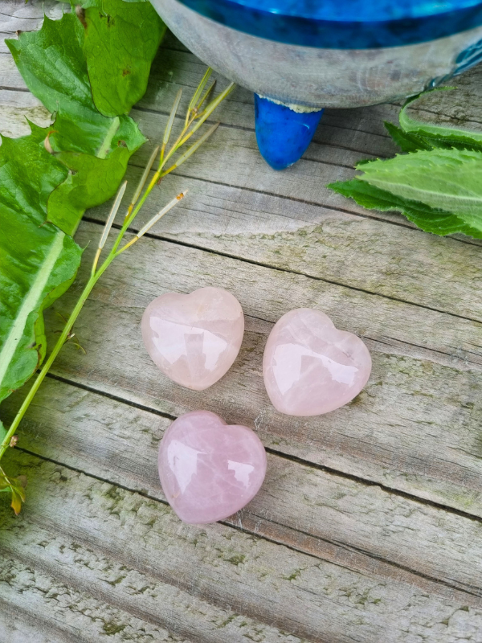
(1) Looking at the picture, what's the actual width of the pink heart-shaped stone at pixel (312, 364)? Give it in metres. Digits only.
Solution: 0.038
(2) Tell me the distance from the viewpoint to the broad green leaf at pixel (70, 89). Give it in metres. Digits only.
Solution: 0.353
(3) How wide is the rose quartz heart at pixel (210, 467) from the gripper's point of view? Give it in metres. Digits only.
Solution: 0.040
